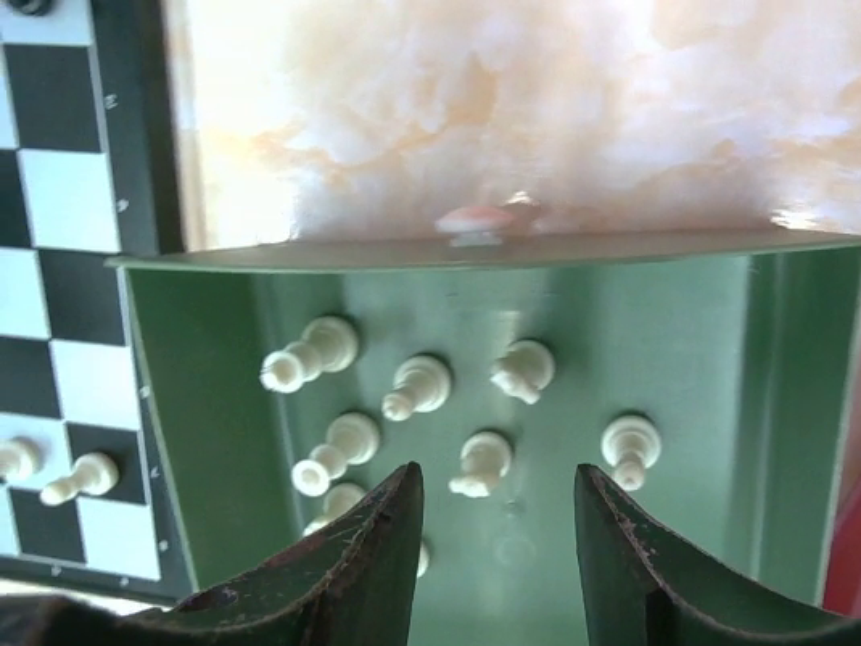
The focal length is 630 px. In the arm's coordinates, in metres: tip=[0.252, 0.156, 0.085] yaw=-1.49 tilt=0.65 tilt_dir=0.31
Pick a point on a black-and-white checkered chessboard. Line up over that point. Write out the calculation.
Black-and-white checkered chessboard: pixel (70, 385)
Spot straight below the gripper: (538, 400)
Error right in the image: about -0.173 m
Error up in the image: about 0.001 m
Image right, in the arm's axes = (cos(yaw), sin(yaw)) = (cos(-1.49), sin(-1.49)) = (0.081, -0.997)
Image up, in the arm's axes = (-sin(yaw), cos(yaw)) = (0.997, 0.081)
Move = error right * image right + error up * image up = -0.173 * (0.081, -0.997) + 0.001 * (0.997, 0.081) = (-0.013, 0.173) m
Target = tip + move = (0.252, 0.156) + (-0.013, 0.173) = (0.239, 0.329) m
Length of the move = sqrt((-0.013)^2 + 0.173^2) = 0.173 m
Lined up already (within 0.02 m)? 0.173 >= 0.02, so no
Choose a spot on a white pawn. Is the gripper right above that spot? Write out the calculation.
White pawn: pixel (327, 347)
Spot straight below the gripper: (538, 400)
Error right in the image: about -0.069 m
Error up in the image: about 0.020 m
Image right, in the arm's axes = (cos(yaw), sin(yaw)) = (cos(-1.49), sin(-1.49)) = (0.081, -0.997)
Image up, in the arm's axes = (-sin(yaw), cos(yaw)) = (0.997, 0.081)
Move = error right * image right + error up * image up = -0.069 * (0.081, -0.997) + 0.020 * (0.997, 0.081) = (0.014, 0.070) m
Target = tip + move = (0.252, 0.156) + (0.014, 0.070) = (0.266, 0.226) m
Length of the move = sqrt(0.014^2 + 0.070^2) = 0.071 m
Lined up (within 0.02 m)? 0.071 >= 0.02, so no
